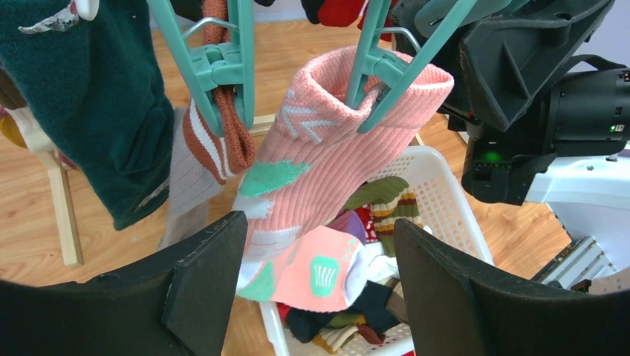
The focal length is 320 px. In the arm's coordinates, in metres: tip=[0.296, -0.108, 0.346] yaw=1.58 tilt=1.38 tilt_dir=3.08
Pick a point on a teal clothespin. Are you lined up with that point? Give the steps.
Teal clothespin: pixel (379, 63)
Spot straight below the gripper: (264, 277)
Gap right in the picture: about -0.005 m (measured parallel to the ground, though from here the point appears right of the landing spot)
Gap up in the picture: about 0.028 m
Picture right, in the arm's axes = (cos(yaw), sin(yaw)) = (cos(1.58), sin(1.58)) = (-0.009, 1.000)
Picture up, in the arm's axes = (-sin(yaw), cos(yaw)) = (-1.000, -0.009)
Move = gap right * picture right + gap up * picture up = -0.005 * (-0.009, 1.000) + 0.028 * (-1.000, -0.009) = (-0.028, -0.005) m
New position = tip + move = (0.296, -0.108) + (-0.028, -0.005) = (0.268, -0.113) m
Length of the move = sqrt((-0.028)^2 + (-0.005)^2) = 0.028 m
Lined up (within 0.02 m)? 0.028 >= 0.02, so no
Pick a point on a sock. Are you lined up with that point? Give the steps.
Sock: pixel (311, 279)
Spot straight below the gripper: (264, 277)
Gap right in the picture: about 0.061 m
Gap up in the picture: about 0.013 m
Picture right, in the arm's axes = (cos(yaw), sin(yaw)) = (cos(1.58), sin(1.58)) = (-0.009, 1.000)
Picture up, in the arm's axes = (-sin(yaw), cos(yaw)) = (-1.000, -0.009)
Move = gap right * picture right + gap up * picture up = 0.061 * (-0.009, 1.000) + 0.013 * (-1.000, -0.009) = (-0.014, 0.061) m
New position = tip + move = (0.296, -0.108) + (-0.014, 0.061) = (0.282, -0.047) m
Length of the move = sqrt((-0.014)^2 + 0.061^2) = 0.063 m
Lined up (within 0.02 m)? 0.063 >= 0.02, so no
